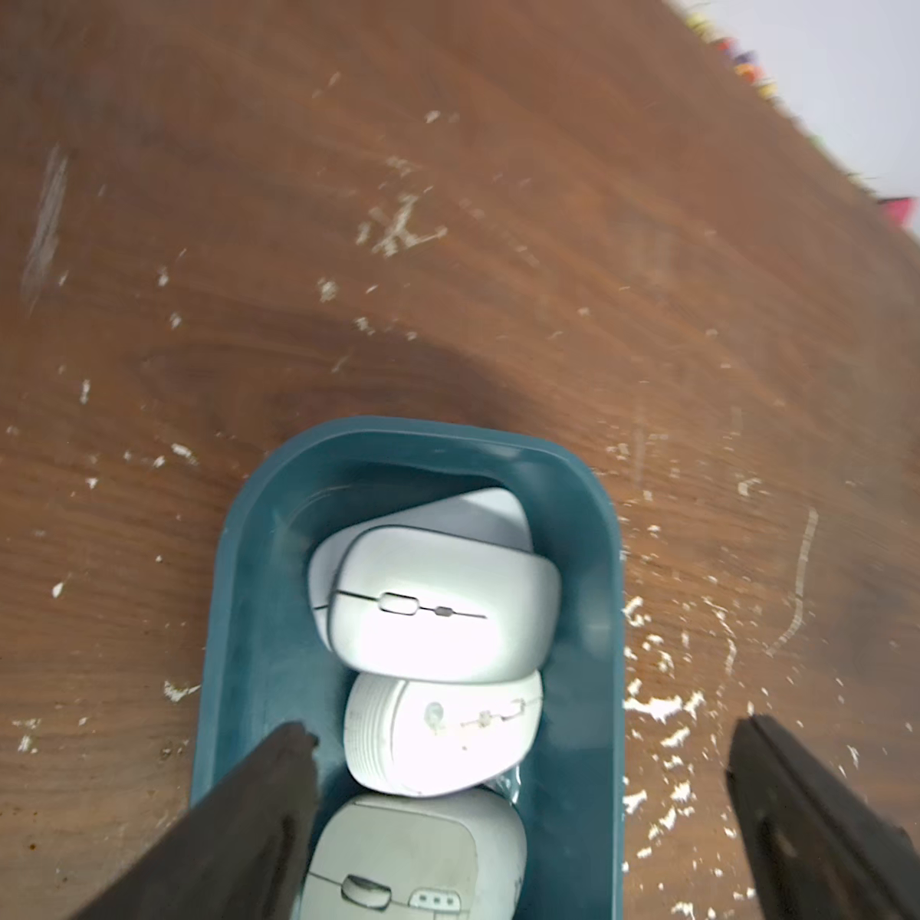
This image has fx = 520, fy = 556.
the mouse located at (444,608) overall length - 10cm.
